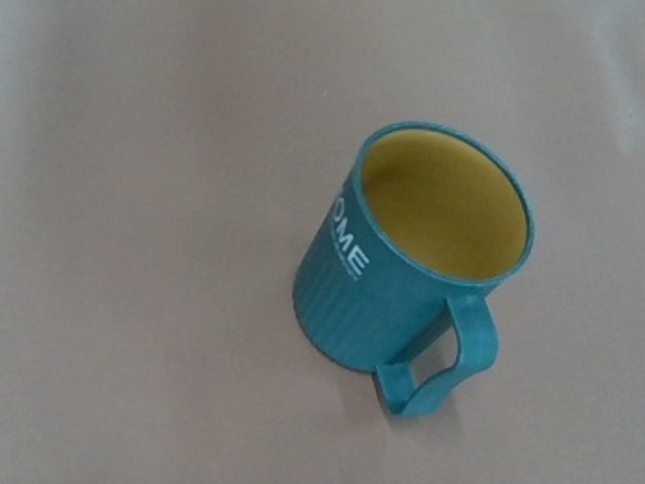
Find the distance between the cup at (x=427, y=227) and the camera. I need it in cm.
34.7 cm
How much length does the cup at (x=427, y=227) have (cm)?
11.4 cm
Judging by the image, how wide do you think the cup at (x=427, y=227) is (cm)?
7.4 cm
